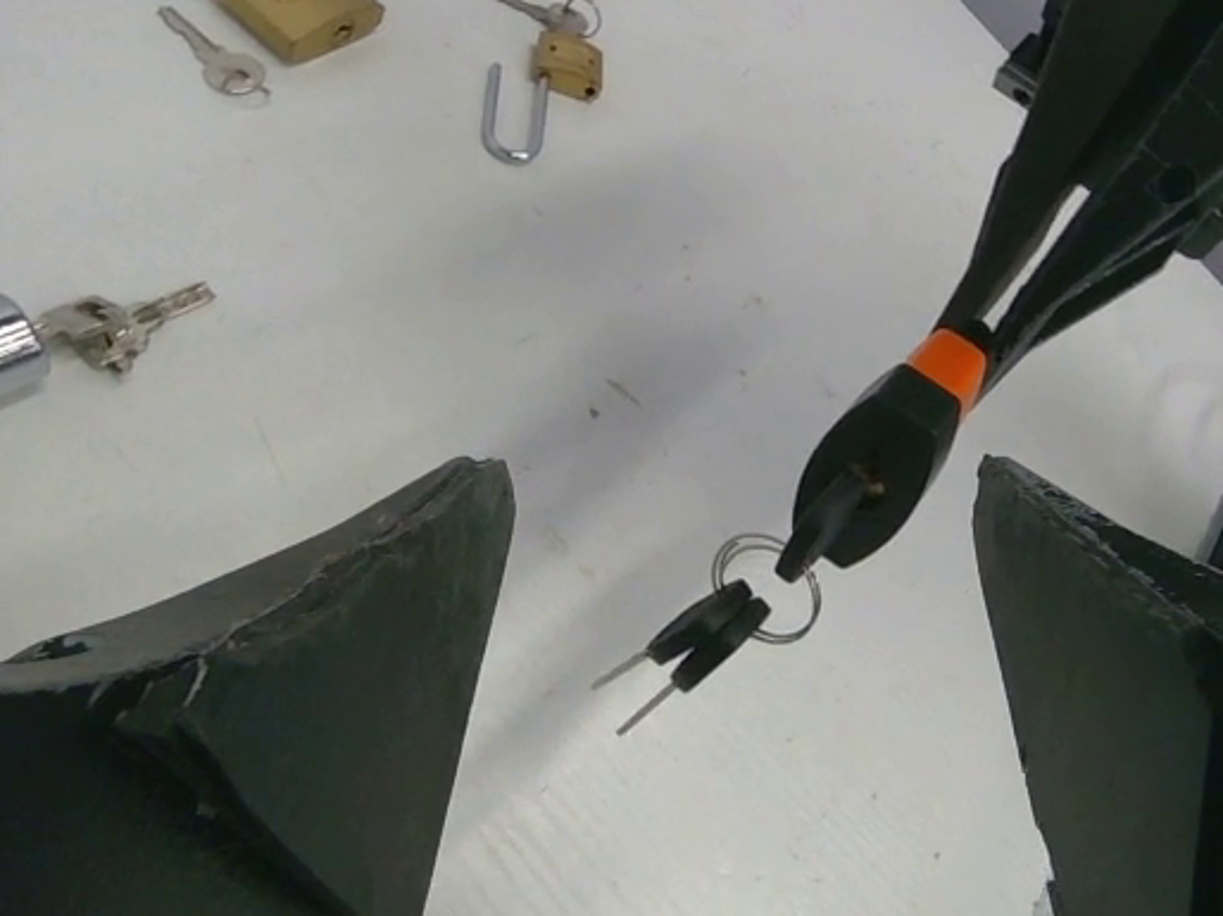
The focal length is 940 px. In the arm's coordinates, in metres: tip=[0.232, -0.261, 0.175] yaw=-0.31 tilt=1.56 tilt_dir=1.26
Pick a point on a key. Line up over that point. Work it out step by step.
Key: pixel (236, 74)
Where the gripper would land: (455, 738)
Offset right in the image ~ -0.127 m
Offset up in the image ~ 0.206 m
Image right, in the arm's axes = (cos(yaw), sin(yaw)) = (cos(-0.31), sin(-0.31)) = (0.952, -0.305)
Image up, in the arm's axes = (-sin(yaw), cos(yaw)) = (0.305, 0.952)
Move = offset right * image right + offset up * image up = -0.127 * (0.952, -0.305) + 0.206 * (0.305, 0.952) = (-0.058, 0.235) m
New position = tip + move = (0.232, -0.261) + (-0.058, 0.235) = (0.174, -0.026) m
Distance to move = sqrt((-0.058)**2 + 0.235**2) = 0.242 m
Lined up before moving (within 0.02 m)? 0.242 >= 0.02, so no
